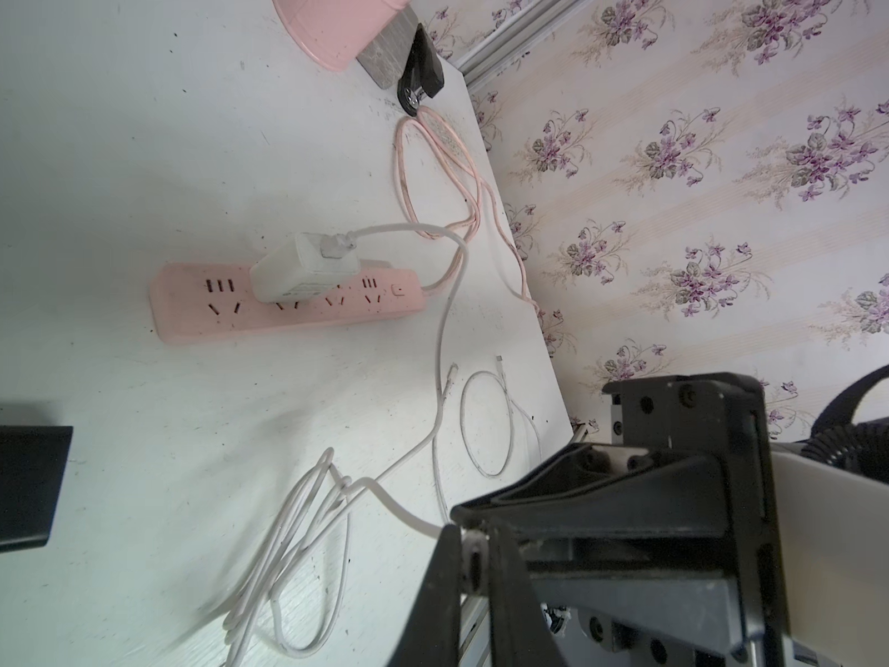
If a tag for the gripper must sit beside it facing away from the white adapter, should it go on the gripper's left or right side?

right

Compared with the spot now at the image centre, does the pink power strip slip out of the picture later or earlier when the camera turns left?

later

